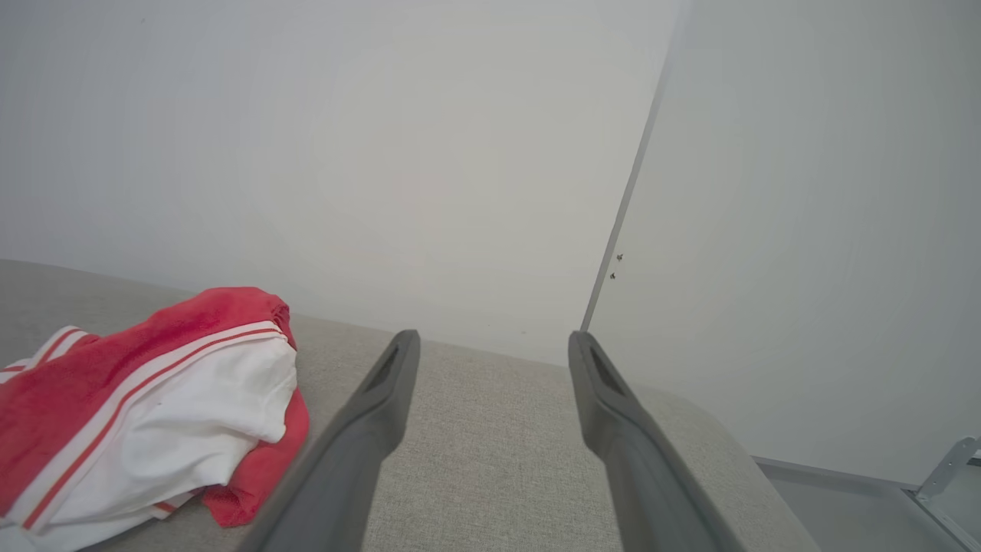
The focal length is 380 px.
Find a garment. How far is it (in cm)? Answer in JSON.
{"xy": [155, 411], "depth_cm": 20.2}
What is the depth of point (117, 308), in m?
0.417
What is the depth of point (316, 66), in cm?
53.8
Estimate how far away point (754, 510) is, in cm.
33.7
